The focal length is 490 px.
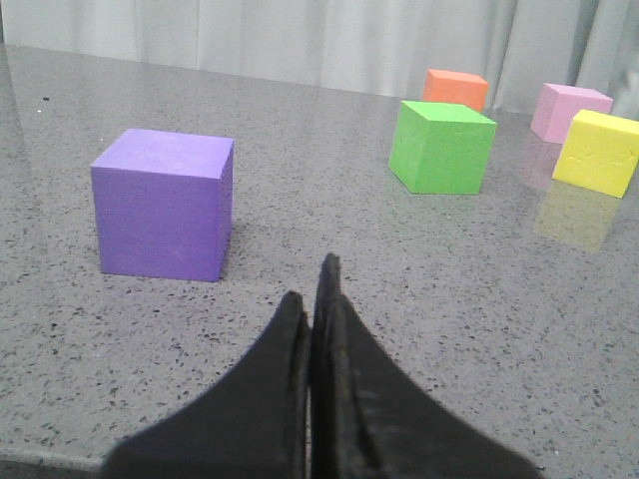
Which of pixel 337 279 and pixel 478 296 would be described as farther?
pixel 478 296

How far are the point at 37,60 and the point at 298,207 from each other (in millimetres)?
524

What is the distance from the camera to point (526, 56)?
696 mm

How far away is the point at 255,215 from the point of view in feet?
1.09

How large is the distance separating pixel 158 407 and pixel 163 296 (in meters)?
0.07

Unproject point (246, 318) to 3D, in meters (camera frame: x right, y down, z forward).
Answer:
(-0.035, 0.049, 0.234)

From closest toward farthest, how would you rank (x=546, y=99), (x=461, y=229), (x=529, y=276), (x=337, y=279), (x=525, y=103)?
1. (x=337, y=279)
2. (x=529, y=276)
3. (x=461, y=229)
4. (x=546, y=99)
5. (x=525, y=103)

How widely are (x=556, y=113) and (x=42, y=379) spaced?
582 mm

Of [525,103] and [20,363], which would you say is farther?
[525,103]

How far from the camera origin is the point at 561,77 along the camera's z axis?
711mm

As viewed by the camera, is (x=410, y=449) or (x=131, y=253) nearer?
(x=410, y=449)

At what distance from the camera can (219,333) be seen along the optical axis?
223 mm

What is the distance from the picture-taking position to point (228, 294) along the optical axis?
9.81 inches

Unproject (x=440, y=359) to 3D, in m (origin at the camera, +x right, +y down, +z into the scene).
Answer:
(0.055, 0.065, 0.225)

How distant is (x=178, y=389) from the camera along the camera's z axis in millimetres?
191

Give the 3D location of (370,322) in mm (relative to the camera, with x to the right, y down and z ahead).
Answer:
(25, 52, 242)

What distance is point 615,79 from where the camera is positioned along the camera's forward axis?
28.63 inches

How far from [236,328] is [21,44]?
0.72 m

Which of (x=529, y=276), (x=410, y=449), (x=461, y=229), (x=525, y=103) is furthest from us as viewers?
(x=525, y=103)

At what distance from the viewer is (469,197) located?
1.339 feet

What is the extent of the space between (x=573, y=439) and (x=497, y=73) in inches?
24.58

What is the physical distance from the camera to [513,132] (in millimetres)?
624

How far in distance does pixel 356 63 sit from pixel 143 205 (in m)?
0.55
